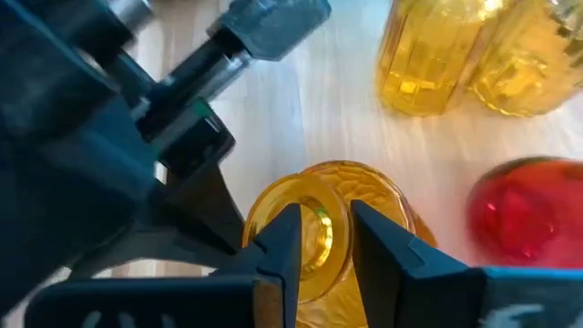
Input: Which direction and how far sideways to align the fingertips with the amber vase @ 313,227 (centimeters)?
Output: 0.5 cm left
